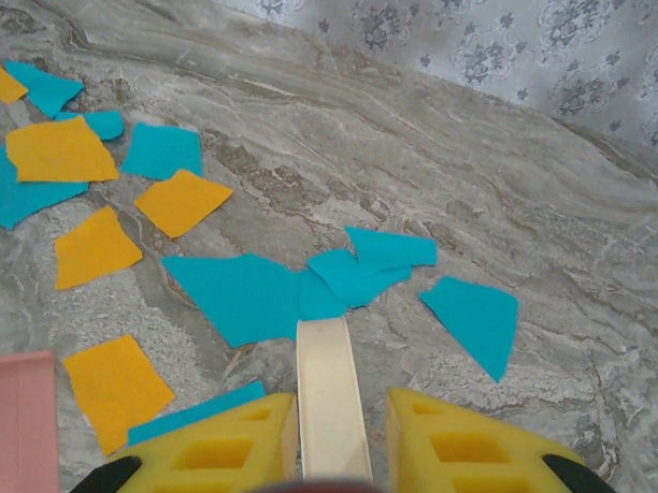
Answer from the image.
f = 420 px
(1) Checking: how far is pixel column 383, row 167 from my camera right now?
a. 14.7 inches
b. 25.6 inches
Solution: a.
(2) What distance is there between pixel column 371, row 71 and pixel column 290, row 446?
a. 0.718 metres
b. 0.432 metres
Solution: b.
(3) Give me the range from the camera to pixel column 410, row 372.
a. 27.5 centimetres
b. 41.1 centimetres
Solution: a.
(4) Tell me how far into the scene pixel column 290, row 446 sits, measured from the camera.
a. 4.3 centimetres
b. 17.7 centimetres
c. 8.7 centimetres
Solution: c.
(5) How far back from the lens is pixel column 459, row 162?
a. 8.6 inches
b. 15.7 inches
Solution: b.
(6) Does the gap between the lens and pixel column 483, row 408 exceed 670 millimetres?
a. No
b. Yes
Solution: a.
